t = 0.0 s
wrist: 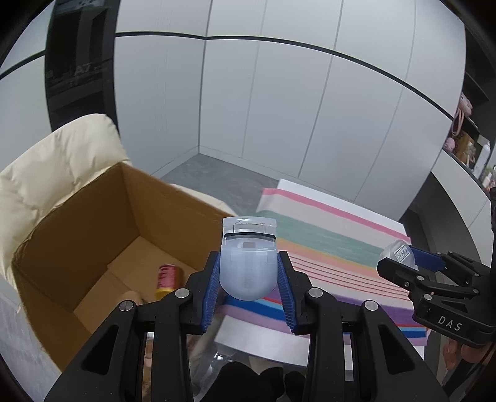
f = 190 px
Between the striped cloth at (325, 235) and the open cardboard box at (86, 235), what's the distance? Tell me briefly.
Looks like 568 mm.

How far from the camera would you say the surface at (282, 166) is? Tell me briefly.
About 1391 mm from the camera.

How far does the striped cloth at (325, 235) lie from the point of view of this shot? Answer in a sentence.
Its depth is about 486 mm.

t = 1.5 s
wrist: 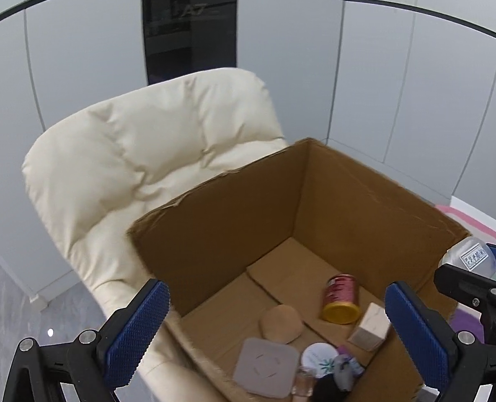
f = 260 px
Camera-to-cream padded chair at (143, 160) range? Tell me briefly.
Roughly 416 mm.

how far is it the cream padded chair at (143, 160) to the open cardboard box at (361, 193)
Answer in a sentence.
It comes to 358 mm.

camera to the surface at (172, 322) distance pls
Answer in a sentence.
It's 168 mm away.

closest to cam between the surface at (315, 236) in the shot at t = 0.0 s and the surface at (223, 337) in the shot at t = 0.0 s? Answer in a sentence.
I'd say the surface at (223, 337) in the shot at t = 0.0 s.

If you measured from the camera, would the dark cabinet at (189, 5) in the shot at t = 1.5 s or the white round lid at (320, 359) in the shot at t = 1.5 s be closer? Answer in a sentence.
That's the white round lid.

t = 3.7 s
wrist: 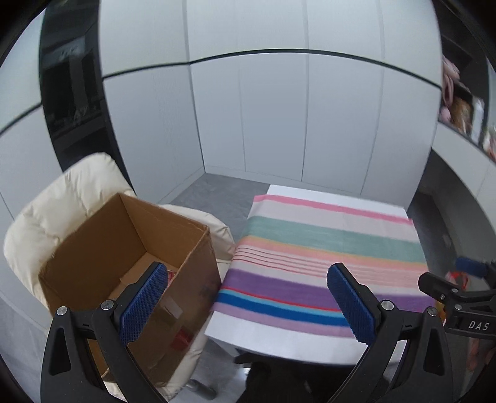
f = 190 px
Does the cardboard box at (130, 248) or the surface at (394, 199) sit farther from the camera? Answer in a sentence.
The surface at (394, 199) is farther.

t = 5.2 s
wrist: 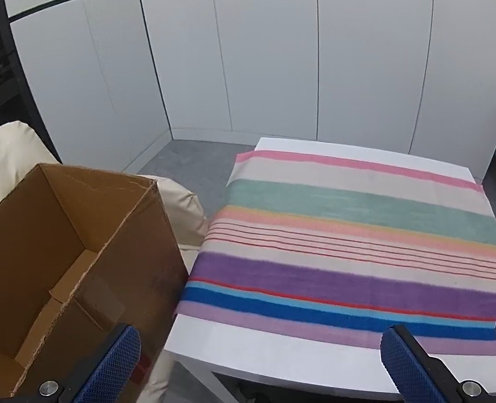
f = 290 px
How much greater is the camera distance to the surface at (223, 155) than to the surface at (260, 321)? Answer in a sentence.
That's about 1202 mm.

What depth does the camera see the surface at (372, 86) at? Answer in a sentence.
I'd estimate 1124 mm.

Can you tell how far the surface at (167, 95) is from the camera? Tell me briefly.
About 1574 mm.

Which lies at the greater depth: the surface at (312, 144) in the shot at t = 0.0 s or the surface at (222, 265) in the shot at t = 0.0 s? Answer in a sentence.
That would be the surface at (312, 144) in the shot at t = 0.0 s.

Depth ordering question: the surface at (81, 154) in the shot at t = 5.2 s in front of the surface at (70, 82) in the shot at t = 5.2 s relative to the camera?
nope

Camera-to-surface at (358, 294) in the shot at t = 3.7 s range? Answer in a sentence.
The surface at (358, 294) in the shot at t = 3.7 s sits about 72 mm away.

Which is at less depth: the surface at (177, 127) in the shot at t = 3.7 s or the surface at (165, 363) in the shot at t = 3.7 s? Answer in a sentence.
The surface at (165, 363) in the shot at t = 3.7 s is in front.

